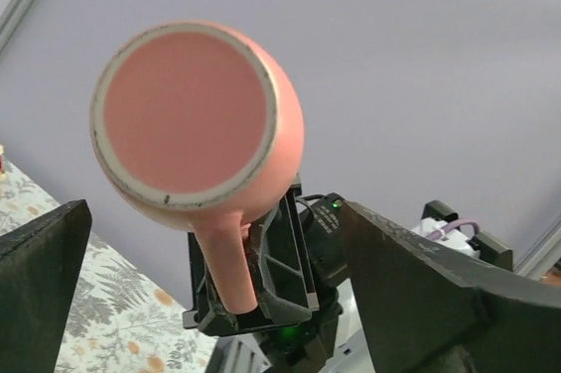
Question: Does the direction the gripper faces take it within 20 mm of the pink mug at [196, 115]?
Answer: no

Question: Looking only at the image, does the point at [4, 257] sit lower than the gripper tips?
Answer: yes

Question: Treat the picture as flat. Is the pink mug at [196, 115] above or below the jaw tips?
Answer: above

